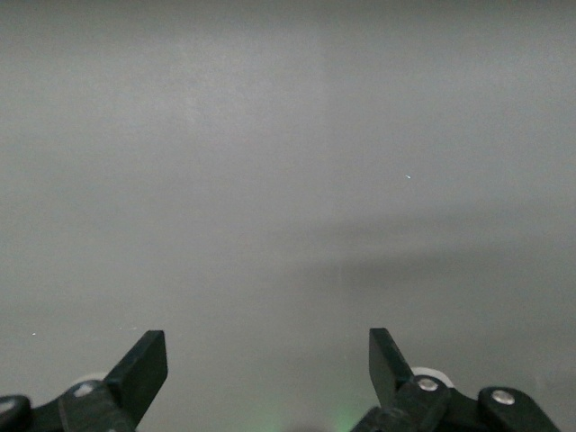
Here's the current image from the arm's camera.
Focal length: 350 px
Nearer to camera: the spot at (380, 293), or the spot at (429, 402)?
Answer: The spot at (429, 402)
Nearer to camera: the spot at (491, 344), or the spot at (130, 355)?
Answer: The spot at (130, 355)
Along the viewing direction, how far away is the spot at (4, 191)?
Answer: About 572 millimeters
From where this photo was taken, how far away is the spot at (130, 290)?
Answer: About 608 millimeters
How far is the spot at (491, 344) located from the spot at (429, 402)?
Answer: About 642 millimeters
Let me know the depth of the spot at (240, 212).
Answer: About 578 millimeters
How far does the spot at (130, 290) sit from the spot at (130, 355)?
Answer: About 534 millimeters
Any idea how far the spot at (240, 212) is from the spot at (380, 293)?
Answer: About 278 millimeters
